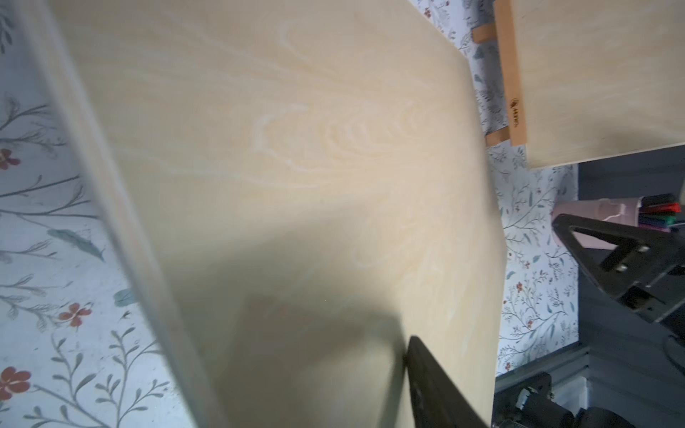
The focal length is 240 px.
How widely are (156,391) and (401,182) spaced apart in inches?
9.33

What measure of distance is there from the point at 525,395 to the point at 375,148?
542mm

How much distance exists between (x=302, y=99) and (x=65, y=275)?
8.55 inches

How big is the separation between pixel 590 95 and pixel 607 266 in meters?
0.214

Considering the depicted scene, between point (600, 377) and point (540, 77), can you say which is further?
point (600, 377)

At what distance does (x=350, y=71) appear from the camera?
7.9 centimetres

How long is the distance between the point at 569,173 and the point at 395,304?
671 mm

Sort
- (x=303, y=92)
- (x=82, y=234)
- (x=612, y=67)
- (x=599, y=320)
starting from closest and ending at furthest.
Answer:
(x=303, y=92) < (x=82, y=234) < (x=612, y=67) < (x=599, y=320)

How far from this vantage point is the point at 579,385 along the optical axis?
551mm

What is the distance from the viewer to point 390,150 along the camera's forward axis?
3.64 inches

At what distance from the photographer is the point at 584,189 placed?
0.588 meters

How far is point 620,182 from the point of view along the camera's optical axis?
21.17 inches

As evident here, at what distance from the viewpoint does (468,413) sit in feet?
0.199

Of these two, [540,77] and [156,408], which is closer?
[156,408]

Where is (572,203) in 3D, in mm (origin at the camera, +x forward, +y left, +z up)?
(480, -462, 19)

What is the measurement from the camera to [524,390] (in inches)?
16.41

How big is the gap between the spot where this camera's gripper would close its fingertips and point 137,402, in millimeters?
195

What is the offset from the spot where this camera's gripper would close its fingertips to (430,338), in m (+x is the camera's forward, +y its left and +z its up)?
(0.012, -0.039, -0.002)

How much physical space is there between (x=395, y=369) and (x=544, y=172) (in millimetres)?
570

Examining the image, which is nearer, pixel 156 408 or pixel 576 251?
pixel 156 408

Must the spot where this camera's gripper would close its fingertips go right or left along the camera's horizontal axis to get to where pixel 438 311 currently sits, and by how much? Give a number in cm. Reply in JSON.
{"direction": "right", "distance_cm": 4.7}

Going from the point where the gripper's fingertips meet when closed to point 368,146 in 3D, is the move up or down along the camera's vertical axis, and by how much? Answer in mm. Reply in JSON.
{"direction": "up", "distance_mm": 72}

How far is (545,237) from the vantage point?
19.07 inches

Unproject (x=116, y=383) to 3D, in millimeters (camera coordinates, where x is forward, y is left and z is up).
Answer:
(175, 165, -117)

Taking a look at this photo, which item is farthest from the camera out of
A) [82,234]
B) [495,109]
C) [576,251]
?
[495,109]

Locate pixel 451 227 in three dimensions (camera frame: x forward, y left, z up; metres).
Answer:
(0.150, -0.068, -0.008)

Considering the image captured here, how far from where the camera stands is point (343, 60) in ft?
0.251
